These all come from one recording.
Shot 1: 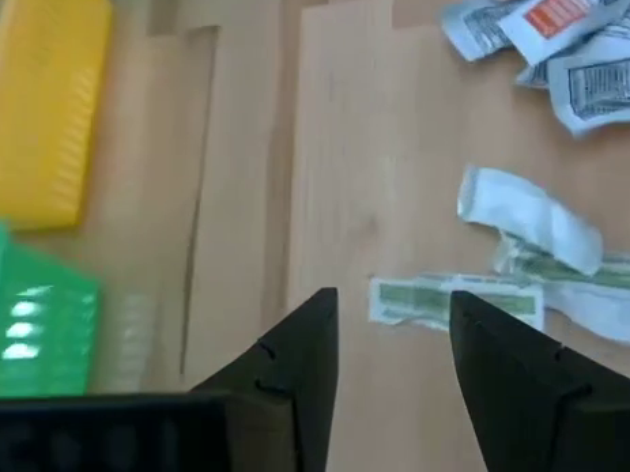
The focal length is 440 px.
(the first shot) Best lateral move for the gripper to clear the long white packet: left.
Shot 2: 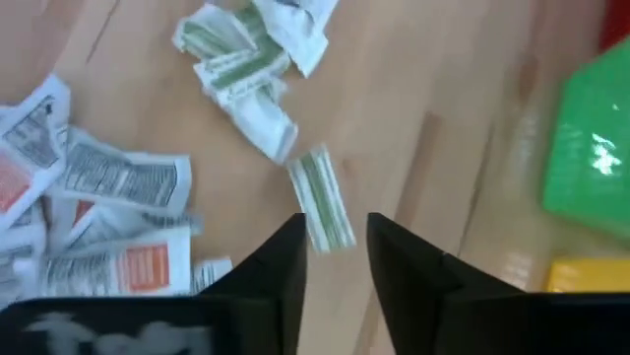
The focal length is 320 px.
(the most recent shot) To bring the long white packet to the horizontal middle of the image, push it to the right.
